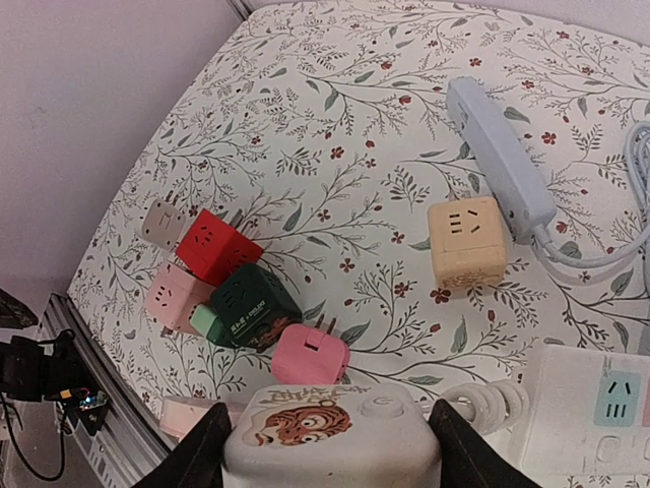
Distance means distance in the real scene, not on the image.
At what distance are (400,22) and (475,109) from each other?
0.26 meters

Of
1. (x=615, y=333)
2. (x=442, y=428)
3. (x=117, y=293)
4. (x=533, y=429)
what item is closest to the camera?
(x=442, y=428)

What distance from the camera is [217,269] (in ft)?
1.08

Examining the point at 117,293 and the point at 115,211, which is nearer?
the point at 117,293

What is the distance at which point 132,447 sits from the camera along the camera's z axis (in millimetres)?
342

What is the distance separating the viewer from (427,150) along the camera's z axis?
1.131 feet

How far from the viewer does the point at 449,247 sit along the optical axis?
24.2 cm

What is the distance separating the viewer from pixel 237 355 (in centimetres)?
33.8

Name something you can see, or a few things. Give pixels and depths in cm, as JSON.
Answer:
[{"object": "tan cube", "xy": [464, 243], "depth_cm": 23.8}, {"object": "pink adapter", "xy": [311, 355], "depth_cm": 29.3}, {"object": "blue-grey power strip", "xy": [503, 159], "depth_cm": 26.0}, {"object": "dark green cube", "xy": [249, 303], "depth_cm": 28.7}, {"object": "red cube", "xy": [212, 246], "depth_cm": 32.5}]

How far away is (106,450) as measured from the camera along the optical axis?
35.3 cm

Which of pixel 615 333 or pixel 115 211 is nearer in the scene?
pixel 615 333

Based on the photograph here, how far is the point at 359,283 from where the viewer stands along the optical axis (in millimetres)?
320

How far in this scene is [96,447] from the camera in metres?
0.36

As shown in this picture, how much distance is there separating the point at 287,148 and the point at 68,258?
1.601ft

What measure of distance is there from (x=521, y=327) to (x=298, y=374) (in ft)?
0.64

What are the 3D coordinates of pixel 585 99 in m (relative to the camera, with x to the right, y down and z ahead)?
(0.292, -0.161, 0.292)

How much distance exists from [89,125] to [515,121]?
2.164 feet

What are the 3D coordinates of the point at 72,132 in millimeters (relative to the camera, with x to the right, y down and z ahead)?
(-449, -194, 478)
